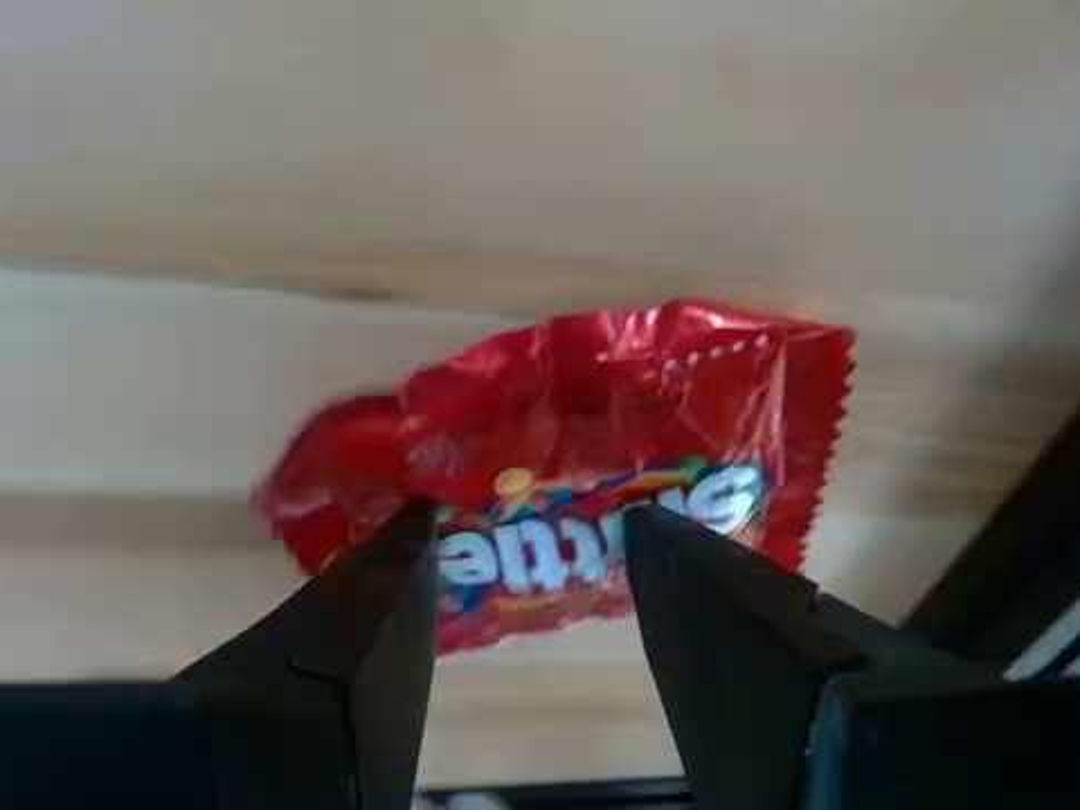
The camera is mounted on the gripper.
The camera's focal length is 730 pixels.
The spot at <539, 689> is 0.00 meters above the work surface.
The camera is 0.08 meters above the work surface.
